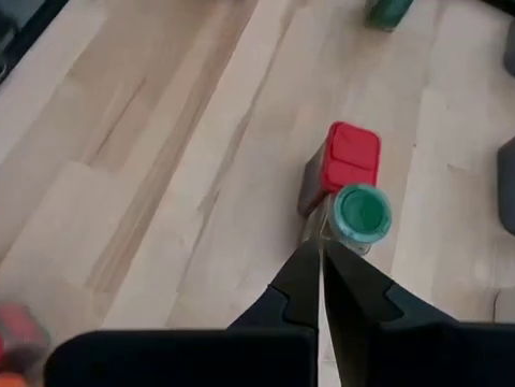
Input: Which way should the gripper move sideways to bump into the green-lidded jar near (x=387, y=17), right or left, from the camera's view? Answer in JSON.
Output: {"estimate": "right"}
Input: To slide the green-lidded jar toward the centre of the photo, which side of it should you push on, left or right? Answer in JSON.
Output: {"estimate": "right"}
